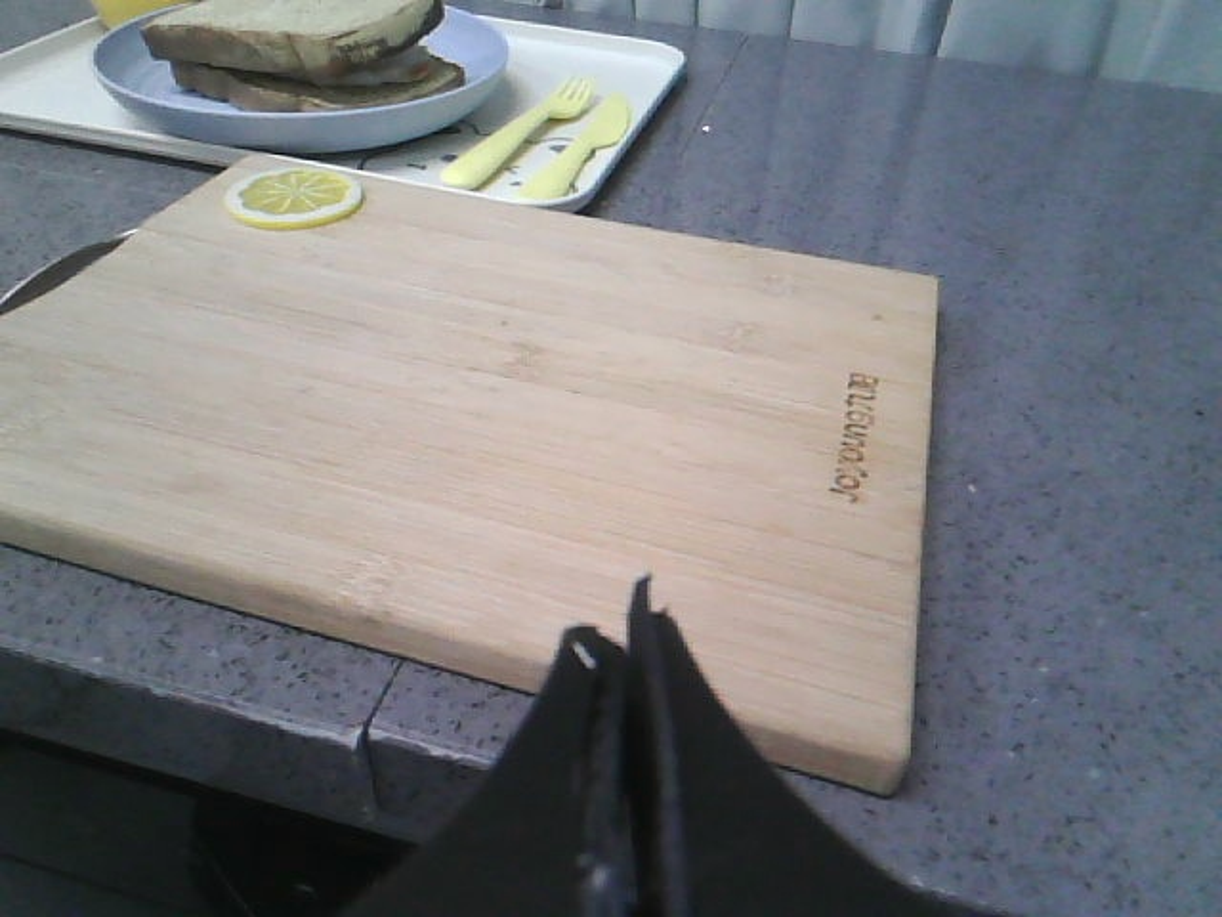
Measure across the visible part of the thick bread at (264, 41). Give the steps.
Real size ≈ 15.2 cm
Edges: (146, 41), (417, 41)
Apparent size = 417 - 146 = 271 px
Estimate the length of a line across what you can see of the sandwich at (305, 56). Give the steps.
Real size ≈ 15.1 cm
Edges: (153, 56), (436, 56)
Apparent size = 436 - 153 = 283 px
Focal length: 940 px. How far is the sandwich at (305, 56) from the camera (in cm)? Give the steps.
Depth = focal length · real size / apparent size = 940 · 15.1 / 283 = 50.2 cm
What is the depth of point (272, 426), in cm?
30.5
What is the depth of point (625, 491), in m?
0.287
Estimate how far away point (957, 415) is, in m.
0.353
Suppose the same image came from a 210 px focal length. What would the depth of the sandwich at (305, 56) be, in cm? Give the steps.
Depth = focal length · real size / apparent size = 210 · 15.1 / 283 = 11.2 cm
